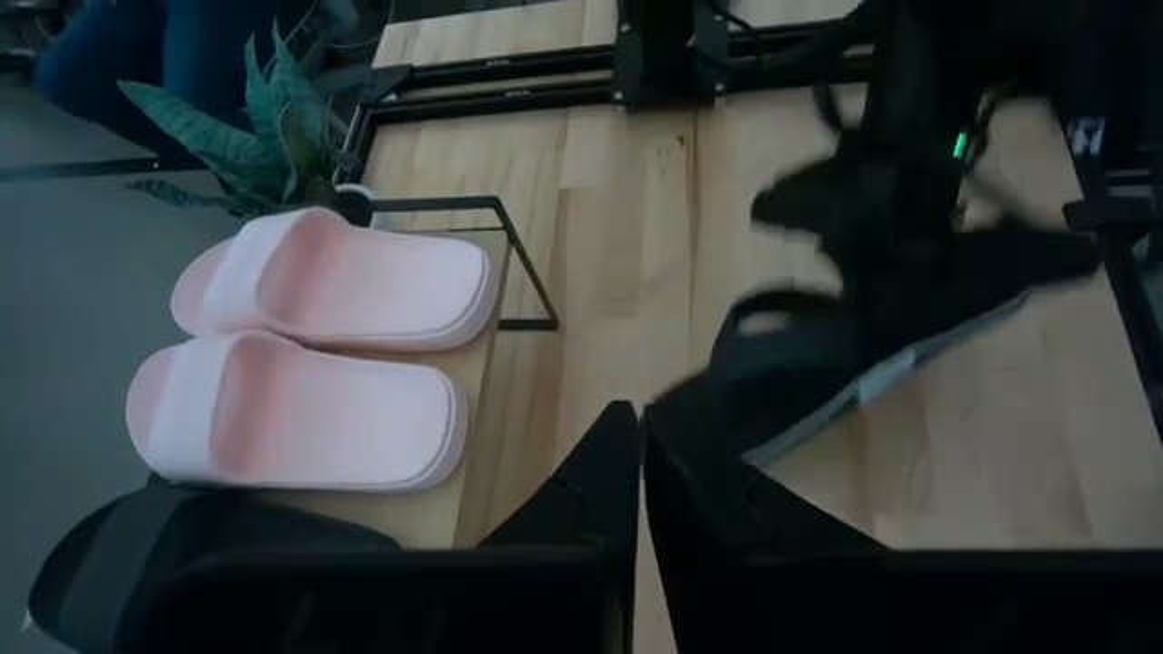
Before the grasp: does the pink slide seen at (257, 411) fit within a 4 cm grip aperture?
No
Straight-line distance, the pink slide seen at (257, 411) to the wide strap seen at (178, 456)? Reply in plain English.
My estimate is 4.8 cm.
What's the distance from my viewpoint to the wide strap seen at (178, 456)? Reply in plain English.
I'd say 34.8 cm.
